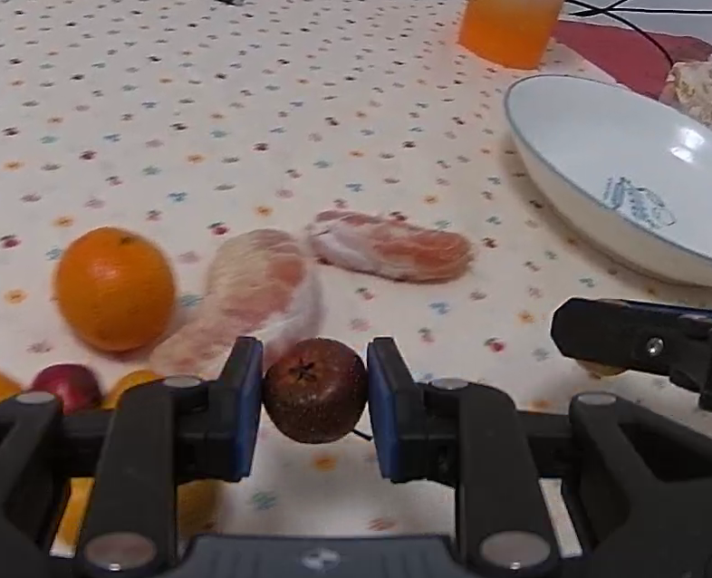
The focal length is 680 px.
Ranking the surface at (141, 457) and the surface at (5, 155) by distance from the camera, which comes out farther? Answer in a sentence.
The surface at (5, 155) is more distant.
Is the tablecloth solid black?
No, the tablecloth is pale with small multicoloured marks.
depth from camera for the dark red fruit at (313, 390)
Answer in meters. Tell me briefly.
Looks like 0.136 m.
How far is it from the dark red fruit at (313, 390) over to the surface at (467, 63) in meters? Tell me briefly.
Somewhere around 0.429 m.
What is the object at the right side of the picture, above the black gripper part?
A white bowl
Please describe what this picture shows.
A black gripper holds a dark reddish-brown fruit above a table with a speckled cloth, on which there are other fruits, peeled citrus pieces and a white dish.
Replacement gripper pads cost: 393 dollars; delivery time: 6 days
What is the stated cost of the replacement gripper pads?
393 dollars
